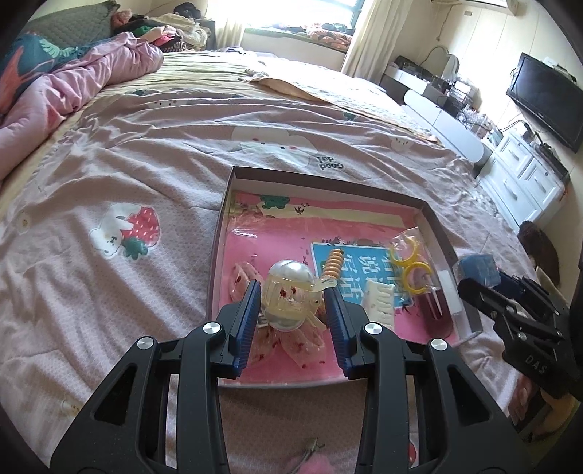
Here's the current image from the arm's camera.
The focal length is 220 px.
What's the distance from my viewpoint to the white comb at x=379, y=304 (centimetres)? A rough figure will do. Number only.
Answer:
18
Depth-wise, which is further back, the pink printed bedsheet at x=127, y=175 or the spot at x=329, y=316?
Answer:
pink printed bedsheet at x=127, y=175
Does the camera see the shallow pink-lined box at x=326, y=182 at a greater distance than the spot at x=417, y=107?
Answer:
no
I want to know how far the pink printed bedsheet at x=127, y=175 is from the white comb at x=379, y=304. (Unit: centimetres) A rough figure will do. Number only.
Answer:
33
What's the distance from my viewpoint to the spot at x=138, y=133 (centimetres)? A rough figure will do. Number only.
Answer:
31
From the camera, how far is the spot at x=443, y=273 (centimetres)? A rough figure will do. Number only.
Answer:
25
